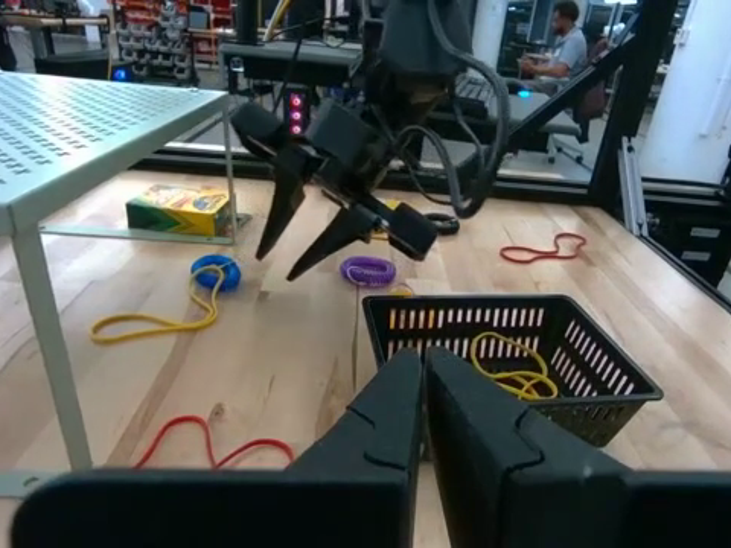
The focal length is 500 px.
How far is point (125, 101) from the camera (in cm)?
37.2
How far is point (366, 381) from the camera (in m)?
0.35
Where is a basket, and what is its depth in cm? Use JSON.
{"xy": [504, 358], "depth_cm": 36.7}
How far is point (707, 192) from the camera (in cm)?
81.2
